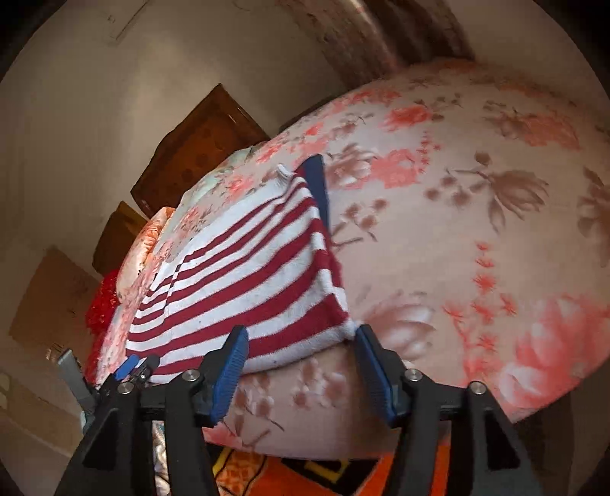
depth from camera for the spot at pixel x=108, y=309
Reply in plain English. Around 188 cm.
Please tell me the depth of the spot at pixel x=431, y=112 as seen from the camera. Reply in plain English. It's roughly 20 cm from the lens.
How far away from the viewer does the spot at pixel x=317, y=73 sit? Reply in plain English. 129 cm.
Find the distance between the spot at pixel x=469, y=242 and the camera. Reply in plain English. About 11 cm from the camera.
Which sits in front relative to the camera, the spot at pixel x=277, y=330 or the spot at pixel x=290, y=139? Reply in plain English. The closer one is the spot at pixel x=277, y=330.
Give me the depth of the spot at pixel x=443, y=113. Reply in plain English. 19 cm, roughly.
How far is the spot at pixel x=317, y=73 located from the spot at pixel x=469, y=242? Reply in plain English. Straight line: 183 cm.
